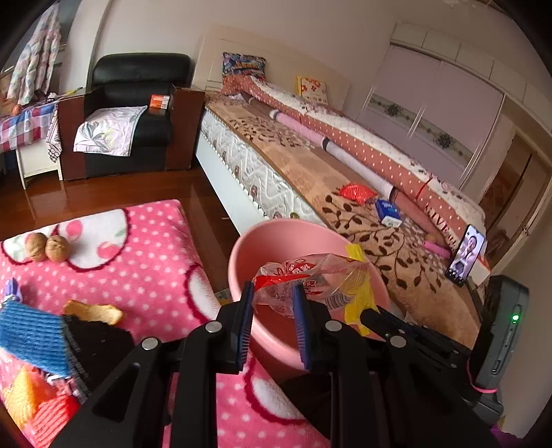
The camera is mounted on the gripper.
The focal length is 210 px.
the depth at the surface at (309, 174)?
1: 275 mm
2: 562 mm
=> 2
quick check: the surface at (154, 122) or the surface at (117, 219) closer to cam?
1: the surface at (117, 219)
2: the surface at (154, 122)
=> 1
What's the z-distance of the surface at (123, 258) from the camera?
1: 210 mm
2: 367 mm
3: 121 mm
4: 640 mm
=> 1
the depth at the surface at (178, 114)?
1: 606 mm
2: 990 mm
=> 2
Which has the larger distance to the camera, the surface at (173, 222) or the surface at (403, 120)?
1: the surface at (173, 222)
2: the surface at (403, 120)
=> 2
